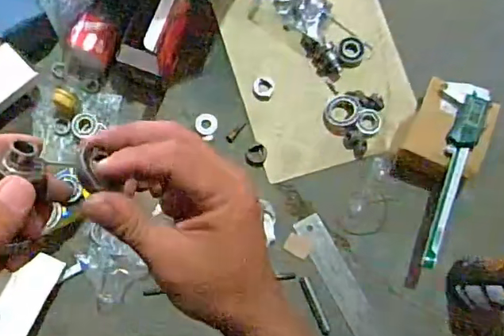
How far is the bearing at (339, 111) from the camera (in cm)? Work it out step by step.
Opposite edges: (322, 113), (359, 113)
Physical size ~ 4.9 cm
Apparent size = 359 - 322 = 37 px
Focal length ~ 500 px
Depth = focal length * physical size / apparent size = 500 * 4.9 / 37 = 66.2 cm
